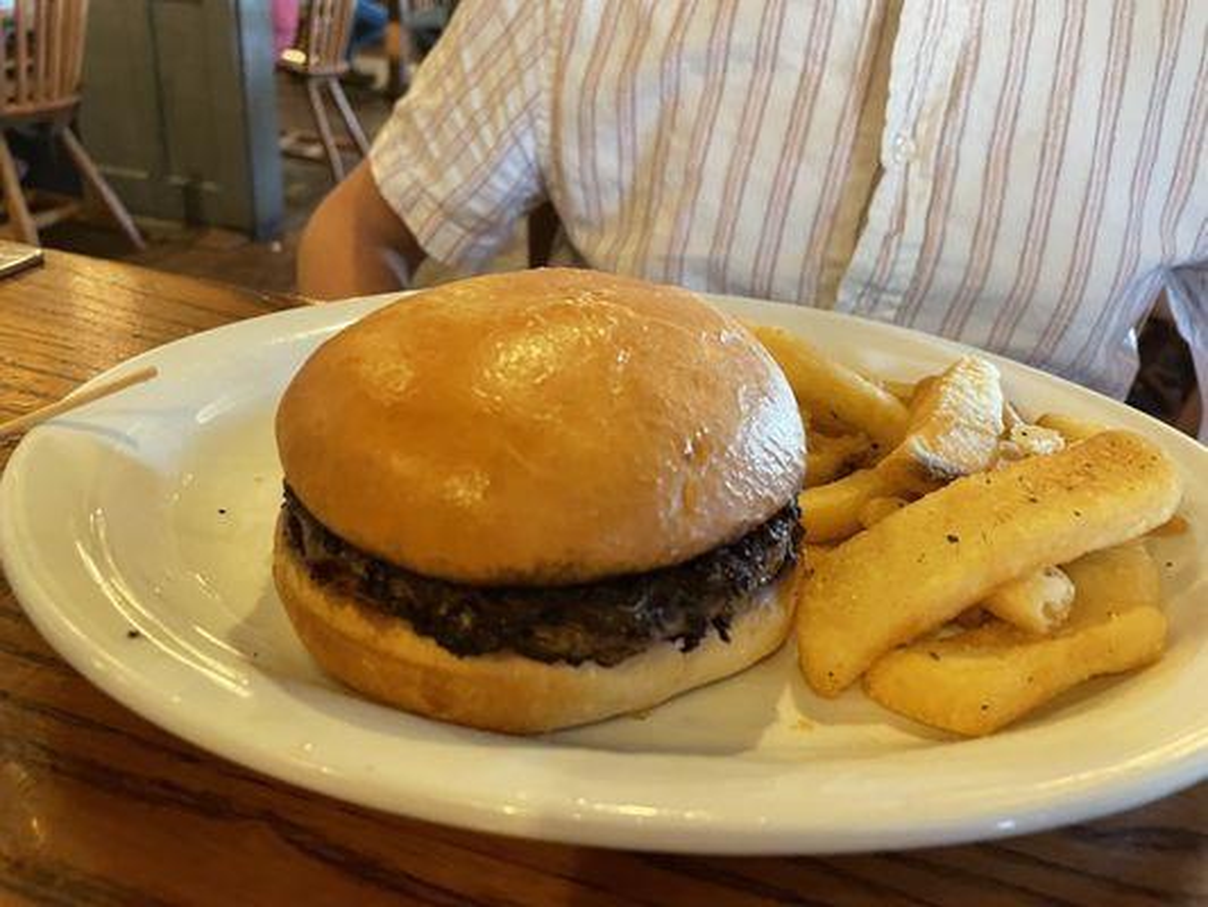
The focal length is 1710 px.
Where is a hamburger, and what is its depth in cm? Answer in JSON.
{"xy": [538, 502], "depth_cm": 34.5}
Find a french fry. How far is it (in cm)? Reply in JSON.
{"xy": [971, 545], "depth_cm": 37.0}
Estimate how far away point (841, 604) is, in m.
0.377
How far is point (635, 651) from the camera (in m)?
0.358
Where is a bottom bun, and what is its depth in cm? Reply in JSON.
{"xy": [499, 674], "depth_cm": 35.0}
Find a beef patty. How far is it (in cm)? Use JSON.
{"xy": [560, 606], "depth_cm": 35.2}
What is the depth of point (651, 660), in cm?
36.5
